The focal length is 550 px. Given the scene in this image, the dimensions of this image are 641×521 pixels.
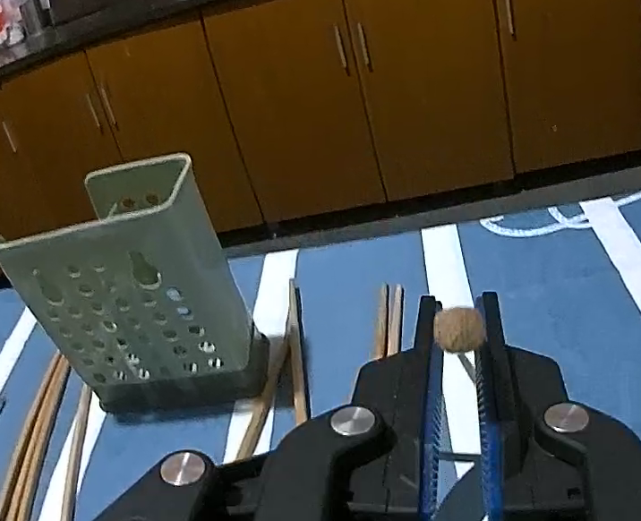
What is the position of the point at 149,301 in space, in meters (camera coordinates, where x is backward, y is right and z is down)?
(-0.301, -0.097, 0.025)

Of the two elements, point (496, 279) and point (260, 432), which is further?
point (496, 279)

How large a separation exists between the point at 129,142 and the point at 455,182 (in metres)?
0.967

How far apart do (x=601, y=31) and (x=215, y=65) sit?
1027 mm

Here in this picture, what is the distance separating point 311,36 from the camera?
1.315 metres

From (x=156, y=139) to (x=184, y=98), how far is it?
0.162m

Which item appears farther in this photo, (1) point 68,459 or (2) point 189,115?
(2) point 189,115

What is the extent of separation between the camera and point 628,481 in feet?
0.199

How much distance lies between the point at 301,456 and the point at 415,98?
1.406 metres

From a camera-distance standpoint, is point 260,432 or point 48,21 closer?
point 260,432

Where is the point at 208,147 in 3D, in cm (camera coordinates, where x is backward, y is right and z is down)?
(-153.4, -32.7, -30.8)

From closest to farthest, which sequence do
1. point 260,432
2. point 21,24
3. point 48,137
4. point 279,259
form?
point 260,432 → point 279,259 → point 48,137 → point 21,24

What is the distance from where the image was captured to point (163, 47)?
4.484ft

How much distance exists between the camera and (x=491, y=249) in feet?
1.294

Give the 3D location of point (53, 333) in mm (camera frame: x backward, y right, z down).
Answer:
(-322, -173, 51)

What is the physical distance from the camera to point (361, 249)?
43.9 centimetres

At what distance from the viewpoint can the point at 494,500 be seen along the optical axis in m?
0.070

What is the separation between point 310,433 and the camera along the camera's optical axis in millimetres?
82

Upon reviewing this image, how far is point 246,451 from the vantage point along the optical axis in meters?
0.303

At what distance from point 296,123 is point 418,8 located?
1.471 feet

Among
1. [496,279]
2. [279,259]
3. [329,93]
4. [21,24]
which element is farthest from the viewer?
[21,24]

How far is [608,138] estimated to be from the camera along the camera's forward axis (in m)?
1.392

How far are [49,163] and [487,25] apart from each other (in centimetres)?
138.3
